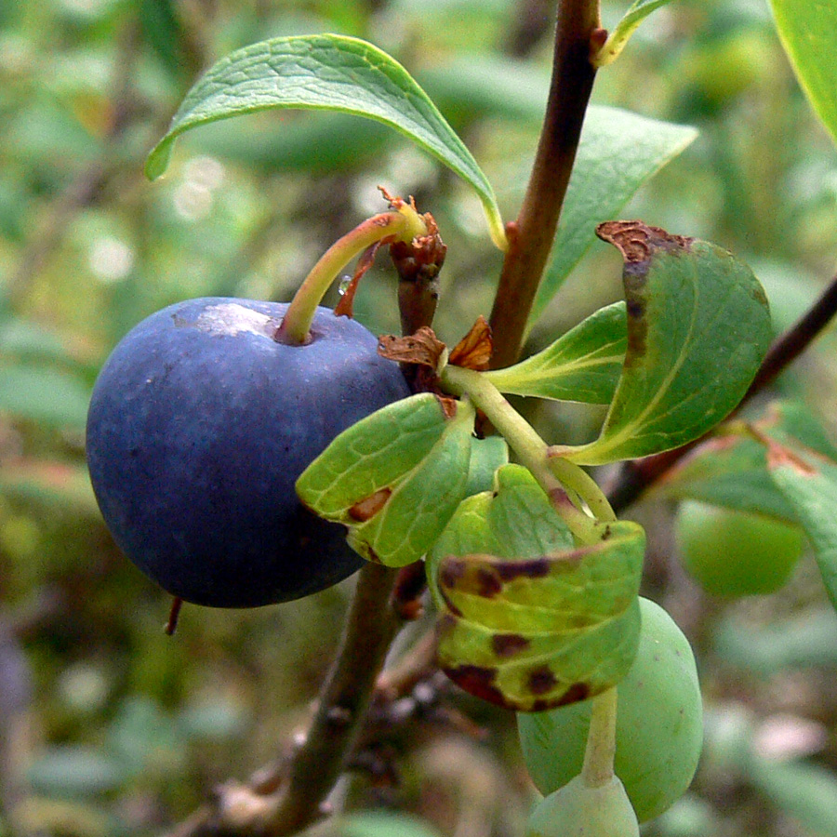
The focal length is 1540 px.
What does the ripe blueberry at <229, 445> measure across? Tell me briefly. Just about 1.0cm.
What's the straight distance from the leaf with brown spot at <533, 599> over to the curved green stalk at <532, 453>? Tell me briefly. Approximately 0.6cm.
